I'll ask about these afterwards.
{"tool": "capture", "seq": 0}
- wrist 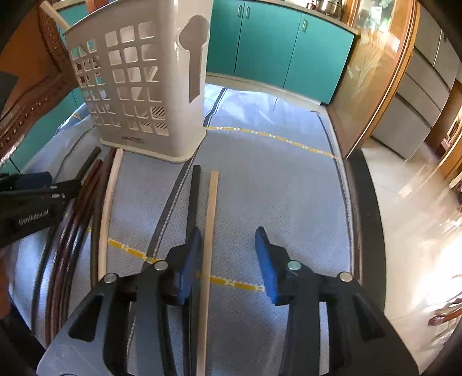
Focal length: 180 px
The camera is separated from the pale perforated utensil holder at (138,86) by 10.8 centimetres.
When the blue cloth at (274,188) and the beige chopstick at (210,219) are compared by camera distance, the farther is the blue cloth.
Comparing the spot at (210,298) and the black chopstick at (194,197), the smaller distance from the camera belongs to the spot at (210,298).
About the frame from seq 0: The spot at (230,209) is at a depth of 14.2 centimetres.
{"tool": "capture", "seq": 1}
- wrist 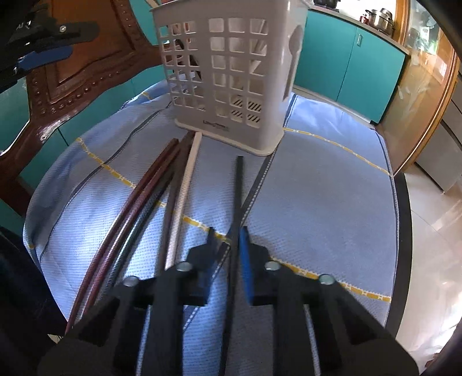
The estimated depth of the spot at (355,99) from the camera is 100.9 centimetres.
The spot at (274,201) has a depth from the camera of 14.6 centimetres.
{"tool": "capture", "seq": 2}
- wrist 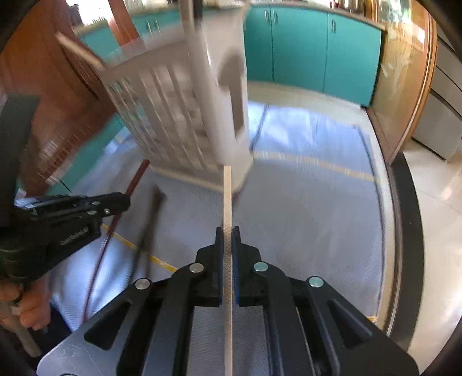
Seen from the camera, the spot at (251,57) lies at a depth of 114.4 centimetres.
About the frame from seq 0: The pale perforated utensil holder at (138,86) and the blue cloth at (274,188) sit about 14.4 centimetres from each other.
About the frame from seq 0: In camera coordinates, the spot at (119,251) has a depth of 11.1 centimetres.
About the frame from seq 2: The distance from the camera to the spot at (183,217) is 17.5 centimetres.
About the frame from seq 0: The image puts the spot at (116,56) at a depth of 8.6 centimetres.
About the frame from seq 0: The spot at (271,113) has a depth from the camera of 23.0 centimetres.
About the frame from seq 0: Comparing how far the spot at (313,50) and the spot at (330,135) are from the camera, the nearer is the spot at (330,135).
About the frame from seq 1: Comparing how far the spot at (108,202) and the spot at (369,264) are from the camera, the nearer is the spot at (369,264).
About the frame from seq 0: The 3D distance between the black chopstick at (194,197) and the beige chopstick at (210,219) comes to 2.4 centimetres.
